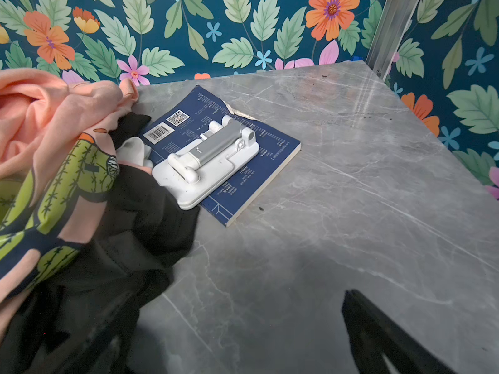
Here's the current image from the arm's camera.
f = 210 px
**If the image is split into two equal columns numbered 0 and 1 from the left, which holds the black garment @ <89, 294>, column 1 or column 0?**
column 0

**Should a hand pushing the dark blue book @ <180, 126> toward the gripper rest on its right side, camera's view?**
no

